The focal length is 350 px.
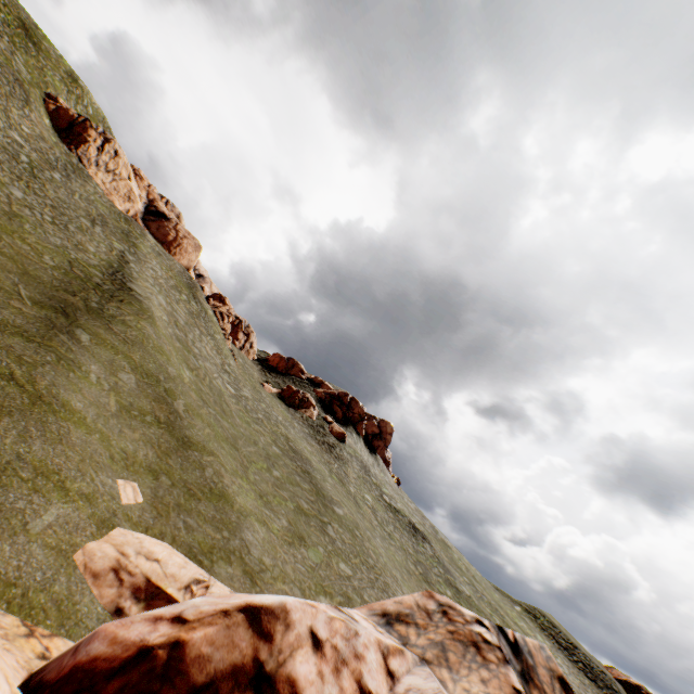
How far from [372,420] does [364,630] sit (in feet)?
207

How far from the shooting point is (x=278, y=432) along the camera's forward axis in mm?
34875

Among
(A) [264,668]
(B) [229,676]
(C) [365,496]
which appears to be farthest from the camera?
(C) [365,496]

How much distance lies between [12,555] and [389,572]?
2342 cm

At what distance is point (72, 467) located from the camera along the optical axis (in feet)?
33.6

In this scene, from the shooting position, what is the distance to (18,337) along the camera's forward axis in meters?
12.7

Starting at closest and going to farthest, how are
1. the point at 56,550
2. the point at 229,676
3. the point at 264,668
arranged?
the point at 229,676 < the point at 264,668 < the point at 56,550

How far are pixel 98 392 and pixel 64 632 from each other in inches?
366

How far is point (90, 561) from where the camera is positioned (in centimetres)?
865

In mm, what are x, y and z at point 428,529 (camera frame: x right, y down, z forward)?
(12748, 28451, 54031)

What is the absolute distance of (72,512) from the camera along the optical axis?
30.3ft

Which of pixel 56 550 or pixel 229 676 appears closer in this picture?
pixel 229 676

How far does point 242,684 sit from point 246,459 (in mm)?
18817

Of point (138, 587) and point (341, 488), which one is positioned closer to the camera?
point (138, 587)

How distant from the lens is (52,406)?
443 inches

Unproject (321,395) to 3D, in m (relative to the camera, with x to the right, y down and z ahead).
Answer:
(-4.33, 8.20, 58.97)

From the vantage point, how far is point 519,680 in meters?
9.13

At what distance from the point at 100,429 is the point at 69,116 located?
169 ft

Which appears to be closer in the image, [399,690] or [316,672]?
[316,672]

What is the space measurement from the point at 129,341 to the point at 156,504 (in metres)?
10.4

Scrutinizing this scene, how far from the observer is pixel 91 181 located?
40.6 m

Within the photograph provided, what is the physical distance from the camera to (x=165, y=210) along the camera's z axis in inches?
2103

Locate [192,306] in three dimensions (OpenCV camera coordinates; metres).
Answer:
(-17.73, -4.67, 39.81)
